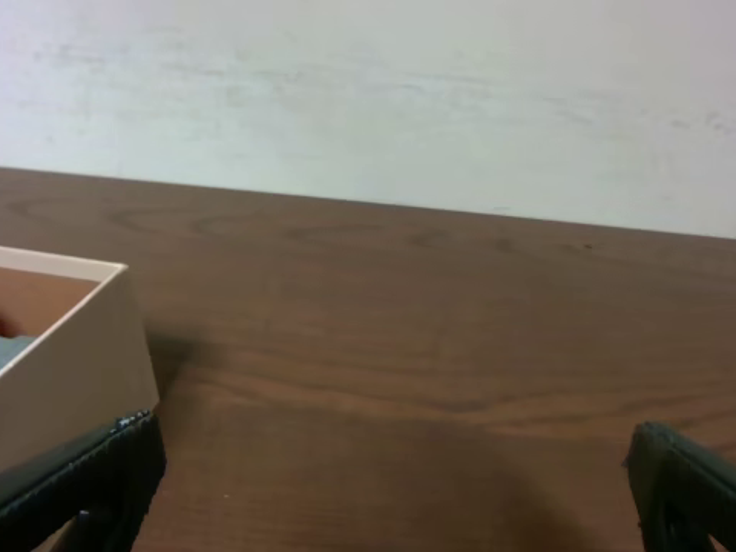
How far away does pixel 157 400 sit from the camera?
0.323m

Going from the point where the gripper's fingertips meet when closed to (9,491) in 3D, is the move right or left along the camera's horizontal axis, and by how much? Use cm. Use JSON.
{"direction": "left", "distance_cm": 5.3}

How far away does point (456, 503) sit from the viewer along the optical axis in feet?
0.885

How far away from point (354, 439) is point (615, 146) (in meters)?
0.447

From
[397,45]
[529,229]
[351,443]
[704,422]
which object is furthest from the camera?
[529,229]

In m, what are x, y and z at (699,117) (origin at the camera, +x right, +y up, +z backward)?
(0.360, 0.172, -0.518)

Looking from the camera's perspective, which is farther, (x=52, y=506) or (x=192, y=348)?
(x=192, y=348)

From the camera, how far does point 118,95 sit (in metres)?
0.587

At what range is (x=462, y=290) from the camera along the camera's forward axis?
0.454 metres

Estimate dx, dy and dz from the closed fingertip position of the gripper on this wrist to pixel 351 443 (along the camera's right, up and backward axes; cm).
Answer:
(-1.4, -6.7, -20.7)

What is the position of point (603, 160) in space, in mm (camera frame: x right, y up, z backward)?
(269, 132, -554)

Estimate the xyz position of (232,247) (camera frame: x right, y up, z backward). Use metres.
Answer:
(-0.134, 0.028, -0.500)

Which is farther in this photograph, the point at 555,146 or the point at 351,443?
the point at 555,146

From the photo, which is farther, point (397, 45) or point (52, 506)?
point (397, 45)

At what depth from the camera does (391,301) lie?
43.4 centimetres

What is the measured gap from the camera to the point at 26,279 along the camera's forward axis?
10.89 inches

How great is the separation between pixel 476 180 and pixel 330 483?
1.346 ft

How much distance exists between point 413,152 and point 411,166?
0.054ft

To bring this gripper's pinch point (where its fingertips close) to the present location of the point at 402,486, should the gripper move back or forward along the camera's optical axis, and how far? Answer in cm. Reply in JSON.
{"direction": "forward", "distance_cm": 18.2}

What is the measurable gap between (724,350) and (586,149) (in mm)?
261

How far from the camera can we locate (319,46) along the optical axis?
20.89 inches

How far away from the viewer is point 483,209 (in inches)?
23.66

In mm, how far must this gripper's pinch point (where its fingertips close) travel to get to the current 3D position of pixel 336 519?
190

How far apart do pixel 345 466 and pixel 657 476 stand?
0.227 m

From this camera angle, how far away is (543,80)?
20.44 inches

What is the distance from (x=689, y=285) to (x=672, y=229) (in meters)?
0.130

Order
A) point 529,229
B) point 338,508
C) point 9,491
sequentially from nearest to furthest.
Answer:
point 9,491, point 338,508, point 529,229
